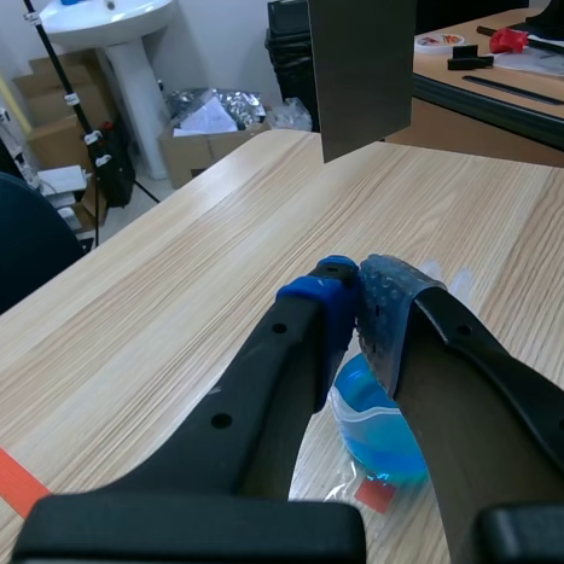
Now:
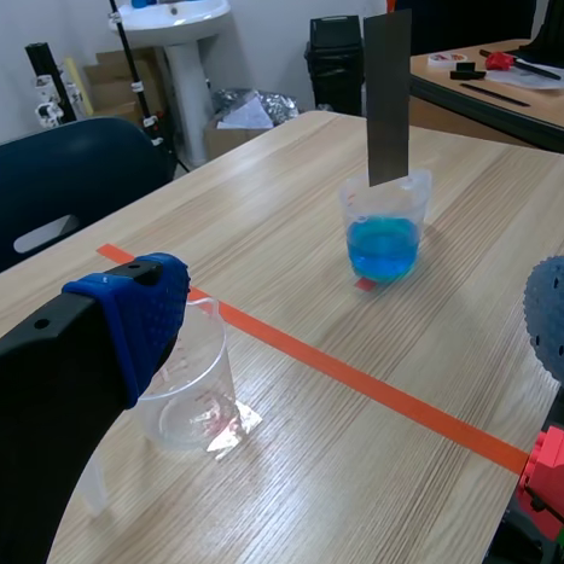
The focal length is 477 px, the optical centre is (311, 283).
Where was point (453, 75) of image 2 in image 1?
[452, 65]
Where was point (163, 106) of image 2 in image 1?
[112, 115]
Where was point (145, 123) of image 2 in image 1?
[87, 140]
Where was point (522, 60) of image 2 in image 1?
[536, 37]
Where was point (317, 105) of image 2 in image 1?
[284, 100]
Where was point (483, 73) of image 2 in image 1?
[490, 58]
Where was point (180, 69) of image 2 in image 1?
[125, 72]
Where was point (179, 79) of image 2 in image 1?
[125, 83]
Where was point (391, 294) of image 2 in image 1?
[426, 517]
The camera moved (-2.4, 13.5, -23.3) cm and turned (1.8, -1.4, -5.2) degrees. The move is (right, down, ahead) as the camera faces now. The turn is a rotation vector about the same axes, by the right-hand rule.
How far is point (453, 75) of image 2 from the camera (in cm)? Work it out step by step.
Same point in image 1: (452, 65)
Lens distortion: small
With the camera's turn undone = (452, 65) rotated by (-1.8, 1.4, 5.2) degrees = (481, 95)
Parallax in x = 481 - 453 = 28 px
Pixels from centre = 481 - 311 = 170 px
Depth = (focal length · move right - pixels from centre · move ahead) / parallax = (477 · (-2.4) - 170 · (-23.3)) / 28 = (-1144.8 - (-3961)) / 28 = 2816.2 / 28 = 100.6 cm
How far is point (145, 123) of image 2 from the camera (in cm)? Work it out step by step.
Same point in image 1: (87, 140)
Lens distortion: small
With the camera's turn undone = (87, 140) rotated by (-1.8, 1.4, 5.2) degrees = (116, 139)
Parallax in x = 116 - 145 = -29 px
Pixels from centre = 116 - 311 = -195 px
Depth = (focal length · move right - pixels from centre · move ahead) / parallax = (477 · (-2.4) - (-195) · (-23.3)) / (-29) = (-1144.8 - 4543.5) / (-29) = -5688.3 / (-29) = 196.1 cm
